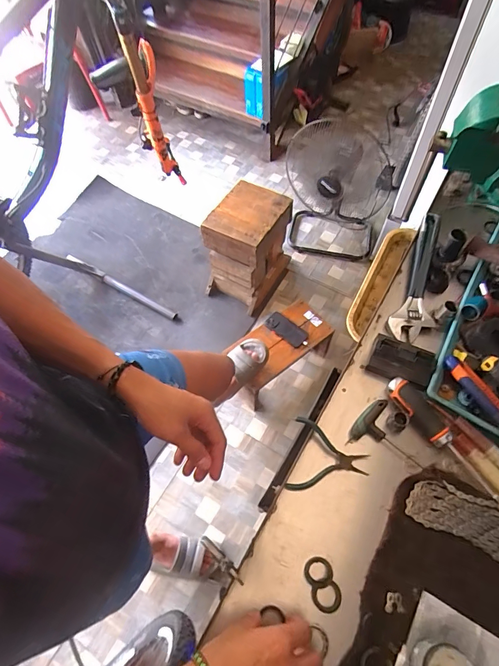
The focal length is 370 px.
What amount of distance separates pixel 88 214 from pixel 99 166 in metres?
0.48

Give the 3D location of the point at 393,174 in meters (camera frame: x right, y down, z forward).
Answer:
(0.763, -0.843, 1.974)

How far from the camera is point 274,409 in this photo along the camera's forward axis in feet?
4.98

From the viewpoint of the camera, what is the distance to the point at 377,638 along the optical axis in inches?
17.24

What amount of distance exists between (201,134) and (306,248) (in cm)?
115.6

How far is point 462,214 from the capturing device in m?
0.81

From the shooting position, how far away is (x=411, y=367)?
0.59 metres

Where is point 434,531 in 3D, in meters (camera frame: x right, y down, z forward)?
(0.246, 0.265, 0.495)

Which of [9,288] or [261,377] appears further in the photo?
[261,377]

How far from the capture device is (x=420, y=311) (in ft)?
2.17

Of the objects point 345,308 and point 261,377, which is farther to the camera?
point 345,308

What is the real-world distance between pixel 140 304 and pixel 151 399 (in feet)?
4.57

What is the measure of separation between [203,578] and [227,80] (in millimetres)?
2541

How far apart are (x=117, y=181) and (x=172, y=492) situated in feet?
6.15

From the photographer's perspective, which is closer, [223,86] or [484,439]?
[484,439]

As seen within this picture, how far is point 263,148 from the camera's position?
226.8cm

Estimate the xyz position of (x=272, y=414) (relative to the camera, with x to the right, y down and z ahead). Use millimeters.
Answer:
(94, 330, 1511)

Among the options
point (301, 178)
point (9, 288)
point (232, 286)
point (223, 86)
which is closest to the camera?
point (9, 288)

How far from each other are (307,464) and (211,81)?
2494 millimetres

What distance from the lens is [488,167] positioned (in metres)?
0.78

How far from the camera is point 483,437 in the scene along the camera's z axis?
1.786 feet

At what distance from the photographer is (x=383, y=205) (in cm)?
213.3

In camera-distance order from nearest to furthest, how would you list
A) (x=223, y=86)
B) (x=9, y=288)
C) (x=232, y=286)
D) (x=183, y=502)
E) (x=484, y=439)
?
1. (x=9, y=288)
2. (x=484, y=439)
3. (x=183, y=502)
4. (x=232, y=286)
5. (x=223, y=86)
